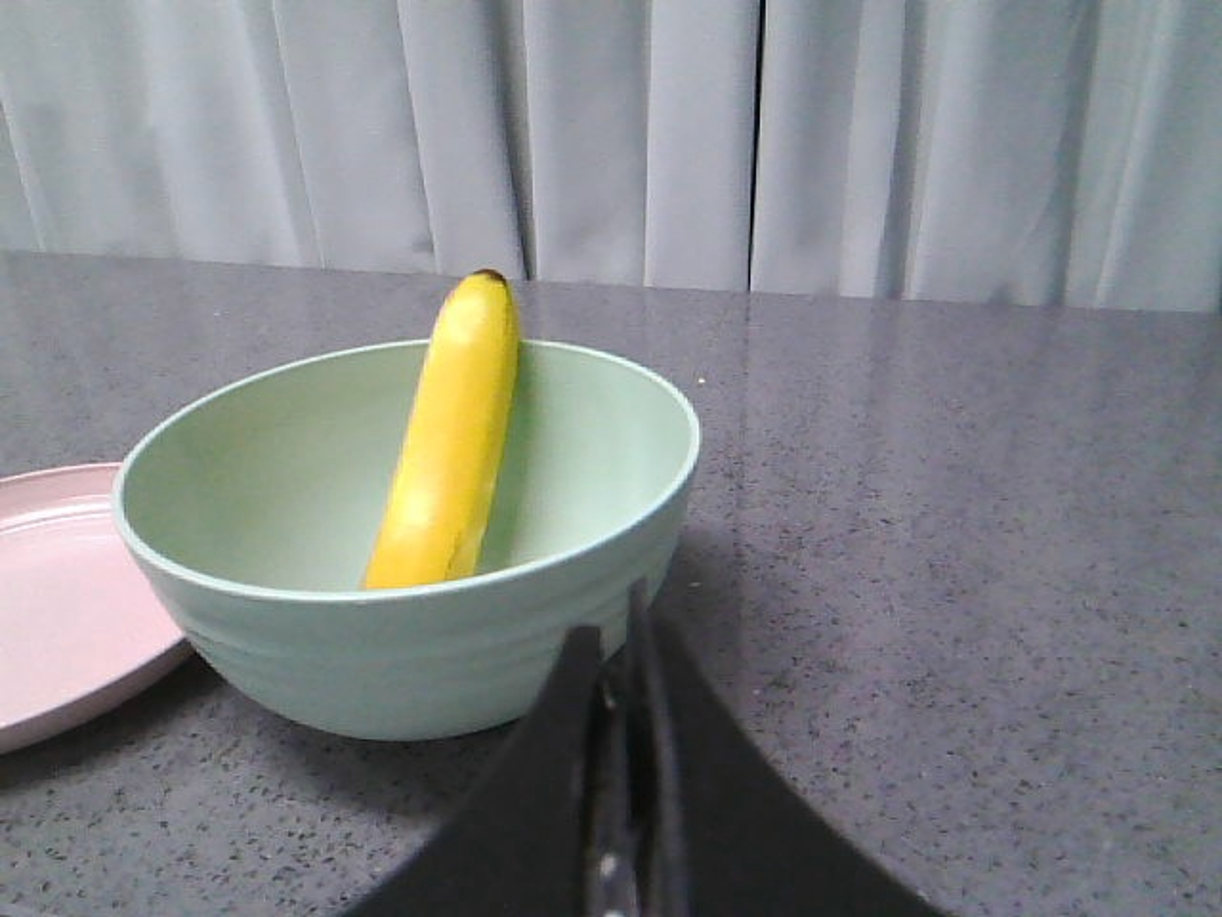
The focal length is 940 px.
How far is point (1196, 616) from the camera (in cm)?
39.0
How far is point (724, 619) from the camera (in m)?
0.395
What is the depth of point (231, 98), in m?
0.848
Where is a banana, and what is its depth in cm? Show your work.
Pixel: (449, 467)
Edges: (410, 424), (505, 450)
Size in the image = sqrt((505 - 410)**2 + (450 - 424)**2) = 98 px
Physical size ~ 4.0 cm
Distance = focal length * physical size / size in the image = 940 * 4.0 / 98 = 38.4 cm
